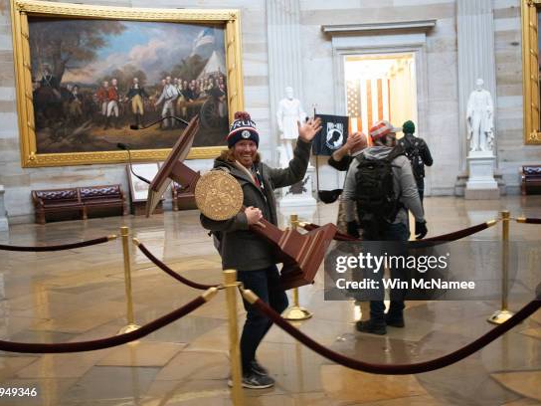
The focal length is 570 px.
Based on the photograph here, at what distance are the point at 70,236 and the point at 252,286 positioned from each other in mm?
9097

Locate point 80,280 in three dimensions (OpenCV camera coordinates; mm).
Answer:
(-2567, 1039, 7718)

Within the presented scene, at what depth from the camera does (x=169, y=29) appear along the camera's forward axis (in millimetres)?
16667

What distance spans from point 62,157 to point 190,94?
4075 millimetres

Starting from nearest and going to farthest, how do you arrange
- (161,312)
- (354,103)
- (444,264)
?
(444,264), (161,312), (354,103)

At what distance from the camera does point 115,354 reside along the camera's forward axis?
4.74 metres

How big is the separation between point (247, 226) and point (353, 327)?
2.06 m

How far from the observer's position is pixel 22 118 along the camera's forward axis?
14801 mm

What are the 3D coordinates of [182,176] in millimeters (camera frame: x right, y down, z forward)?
(-549, -164, 3569)

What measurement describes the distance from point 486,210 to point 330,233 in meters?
10.0

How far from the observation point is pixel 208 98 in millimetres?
16919

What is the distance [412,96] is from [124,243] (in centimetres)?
1373

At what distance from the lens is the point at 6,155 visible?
14.8 meters

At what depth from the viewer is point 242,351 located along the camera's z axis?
386cm

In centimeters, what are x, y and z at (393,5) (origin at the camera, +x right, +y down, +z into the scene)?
(365, -587, 1704)

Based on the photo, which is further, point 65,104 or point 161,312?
point 65,104

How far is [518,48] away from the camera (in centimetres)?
1645

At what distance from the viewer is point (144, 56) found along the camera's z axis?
648 inches

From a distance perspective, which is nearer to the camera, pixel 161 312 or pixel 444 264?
pixel 444 264

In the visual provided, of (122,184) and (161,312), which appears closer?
(161,312)

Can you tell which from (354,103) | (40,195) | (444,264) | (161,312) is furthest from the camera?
(354,103)

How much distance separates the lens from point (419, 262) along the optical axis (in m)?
4.16

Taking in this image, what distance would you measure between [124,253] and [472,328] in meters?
3.23
